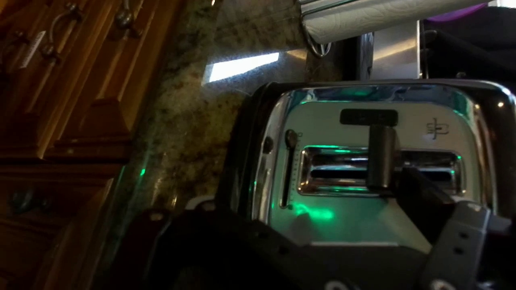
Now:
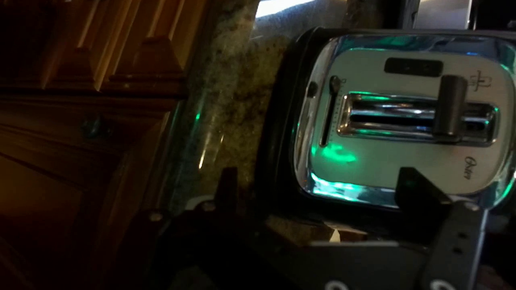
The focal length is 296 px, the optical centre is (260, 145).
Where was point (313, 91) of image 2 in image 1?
[268, 147]
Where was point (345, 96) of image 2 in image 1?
[303, 151]
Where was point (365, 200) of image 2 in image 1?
hidden
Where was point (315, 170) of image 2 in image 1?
hidden
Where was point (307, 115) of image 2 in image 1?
[264, 173]
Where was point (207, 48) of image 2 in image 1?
[150, 108]
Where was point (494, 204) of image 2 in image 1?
hidden
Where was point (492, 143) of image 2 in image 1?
[463, 194]
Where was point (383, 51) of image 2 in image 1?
[337, 103]
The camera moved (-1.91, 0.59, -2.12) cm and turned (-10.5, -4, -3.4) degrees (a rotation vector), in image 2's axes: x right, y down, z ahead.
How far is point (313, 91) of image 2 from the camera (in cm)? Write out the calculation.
Match in image 1: (268, 147)
Lens distortion: small
Without the rotation = (268, 147) rotated by (10.5, 4, 3.4) degrees = (291, 93)
Disparity in x = 291 - 313 = -22 px
Pixels from centre = 291 - 260 = 31 px
Depth = (focal length × move right - pixels from centre × move ahead) / disparity = (296 × (-1.91) - 31 × (-2.12)) / (-22) = (-565.36 - (-65.72)) / (-22) = -499.64 / (-22) = 22.7 cm
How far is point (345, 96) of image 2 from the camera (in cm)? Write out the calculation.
Match in image 1: (303, 151)
Lens distortion: small
Without the rotation = (303, 151) rotated by (10.5, 4, 3.4) degrees = (326, 99)
Disparity in x = 326 - 345 = -19 px
Pixels from centre = 326 - 260 = 66 px
Depth = (focal length × move right - pixels from centre × move ahead) / disparity = (296 × (-1.91) - 66 × (-2.12)) / (-19) = (-565.36 - (-139.92)) / (-19) = -425.44 / (-19) = 22.4 cm
